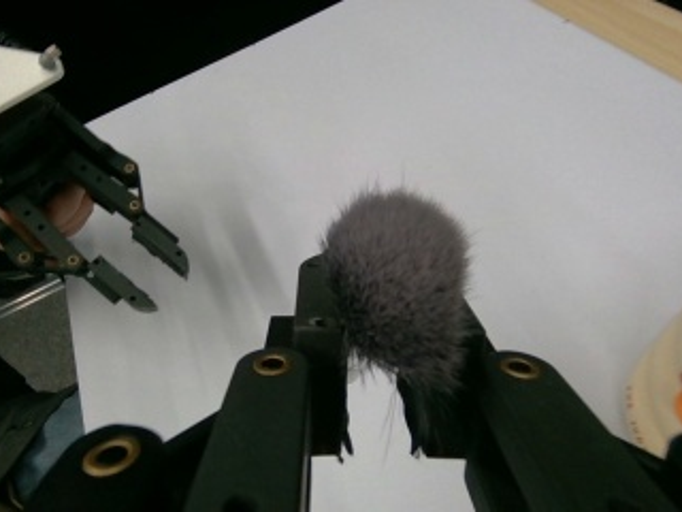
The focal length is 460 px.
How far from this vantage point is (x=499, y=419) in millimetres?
65

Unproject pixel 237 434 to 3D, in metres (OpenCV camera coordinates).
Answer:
(-0.013, 0.022, 0.057)

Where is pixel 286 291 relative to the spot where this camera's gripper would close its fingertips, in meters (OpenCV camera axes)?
(-0.043, 0.019, 0.217)

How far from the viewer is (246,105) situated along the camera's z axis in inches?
18.00

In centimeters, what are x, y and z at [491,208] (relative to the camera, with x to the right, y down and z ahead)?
(10.6, -3.4, 33.3)

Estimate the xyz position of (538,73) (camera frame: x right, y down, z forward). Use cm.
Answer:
(16.6, -15.5, 39.8)

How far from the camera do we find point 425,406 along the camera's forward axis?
7.9 cm

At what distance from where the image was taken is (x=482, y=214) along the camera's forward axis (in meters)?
0.332

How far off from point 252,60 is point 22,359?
1130mm

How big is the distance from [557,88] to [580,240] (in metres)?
0.151

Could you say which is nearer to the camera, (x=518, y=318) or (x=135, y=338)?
(x=518, y=318)

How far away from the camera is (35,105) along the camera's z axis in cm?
23.7

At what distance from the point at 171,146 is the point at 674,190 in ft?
1.354

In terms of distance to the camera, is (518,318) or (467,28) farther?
(467,28)

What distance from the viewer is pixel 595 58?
15.54 inches

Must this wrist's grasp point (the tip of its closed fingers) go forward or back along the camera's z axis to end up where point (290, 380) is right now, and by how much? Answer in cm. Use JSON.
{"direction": "back", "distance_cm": 4.4}

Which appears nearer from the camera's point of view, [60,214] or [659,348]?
[659,348]

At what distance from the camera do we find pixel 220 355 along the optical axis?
0.312 metres

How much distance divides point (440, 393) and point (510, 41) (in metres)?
0.435

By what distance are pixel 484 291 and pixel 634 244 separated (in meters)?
0.096

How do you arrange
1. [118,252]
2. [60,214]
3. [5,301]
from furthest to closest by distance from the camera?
[5,301]
[118,252]
[60,214]

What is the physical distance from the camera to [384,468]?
9.94 inches

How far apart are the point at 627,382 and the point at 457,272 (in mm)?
225

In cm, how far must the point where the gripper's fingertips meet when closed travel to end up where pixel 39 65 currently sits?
19.0

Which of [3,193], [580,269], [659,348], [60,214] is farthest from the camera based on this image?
[580,269]

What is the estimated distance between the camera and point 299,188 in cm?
38.3

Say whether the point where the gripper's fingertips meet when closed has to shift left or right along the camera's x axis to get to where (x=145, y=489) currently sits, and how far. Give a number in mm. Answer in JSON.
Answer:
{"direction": "left", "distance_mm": 26}
